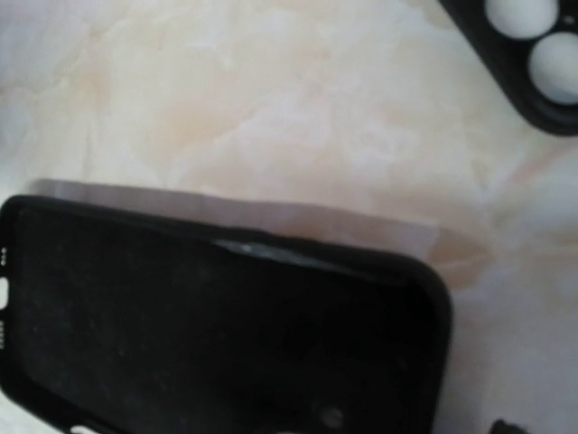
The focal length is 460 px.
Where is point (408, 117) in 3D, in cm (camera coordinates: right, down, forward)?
(2.9, -2.3, 10.5)

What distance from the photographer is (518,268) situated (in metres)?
0.096

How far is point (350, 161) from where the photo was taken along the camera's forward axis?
111mm

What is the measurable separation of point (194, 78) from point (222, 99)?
0.012 meters

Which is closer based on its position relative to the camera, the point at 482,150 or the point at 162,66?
the point at 482,150

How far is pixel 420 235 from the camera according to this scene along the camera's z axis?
0.105 meters

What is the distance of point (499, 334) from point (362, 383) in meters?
0.035

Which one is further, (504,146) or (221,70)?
(221,70)

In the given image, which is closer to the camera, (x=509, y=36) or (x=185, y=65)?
(x=509, y=36)

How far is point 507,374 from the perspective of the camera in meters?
0.097

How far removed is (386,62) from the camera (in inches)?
4.22

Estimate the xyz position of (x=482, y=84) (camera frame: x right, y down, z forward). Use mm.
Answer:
(46, -30, 99)

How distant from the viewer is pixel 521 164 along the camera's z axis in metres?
0.096

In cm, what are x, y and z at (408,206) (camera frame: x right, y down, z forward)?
(2.9, -0.3, 10.6)

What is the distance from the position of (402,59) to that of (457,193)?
0.035 m

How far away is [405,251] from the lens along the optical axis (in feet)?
0.348

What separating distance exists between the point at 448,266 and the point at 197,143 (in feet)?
0.244

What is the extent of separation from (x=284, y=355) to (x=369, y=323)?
0.025m

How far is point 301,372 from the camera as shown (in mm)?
114

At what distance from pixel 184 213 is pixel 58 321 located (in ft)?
0.214

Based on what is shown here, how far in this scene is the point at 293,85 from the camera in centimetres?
11.6
